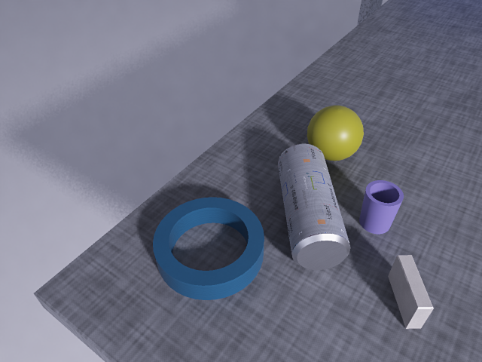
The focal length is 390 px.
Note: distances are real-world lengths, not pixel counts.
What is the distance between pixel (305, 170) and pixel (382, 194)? roughly 8.5 cm
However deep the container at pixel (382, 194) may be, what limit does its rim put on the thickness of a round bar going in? roughly 2.8 cm
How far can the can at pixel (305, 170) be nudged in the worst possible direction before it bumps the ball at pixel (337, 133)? roughly 1.3 cm
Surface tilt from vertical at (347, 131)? roughly 38°
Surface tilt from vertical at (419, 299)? roughly 89°
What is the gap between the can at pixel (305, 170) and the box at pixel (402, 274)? roughly 3.9 cm
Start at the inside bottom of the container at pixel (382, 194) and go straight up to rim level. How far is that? roughly 3.7 cm
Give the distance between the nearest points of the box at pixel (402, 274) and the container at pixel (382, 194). roughly 4.9 cm
